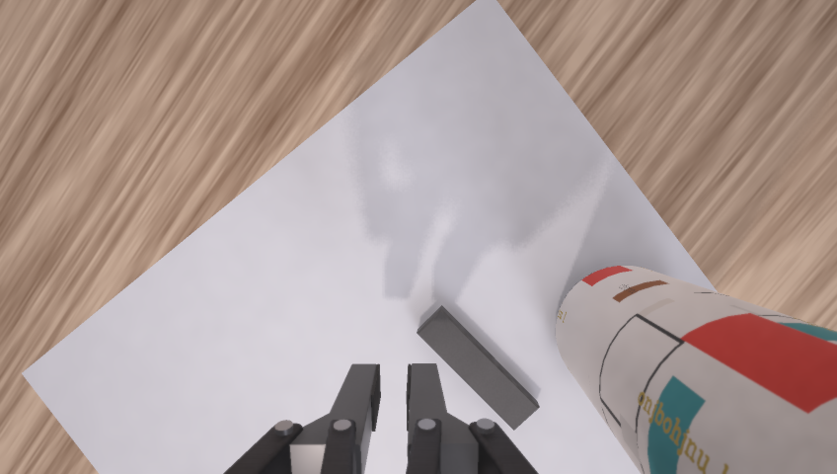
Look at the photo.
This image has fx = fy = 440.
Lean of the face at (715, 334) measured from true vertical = 0 deg
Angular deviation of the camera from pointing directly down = 6 deg
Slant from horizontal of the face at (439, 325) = 0 deg
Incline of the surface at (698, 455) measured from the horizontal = 90 deg
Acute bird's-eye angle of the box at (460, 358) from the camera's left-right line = 45 deg
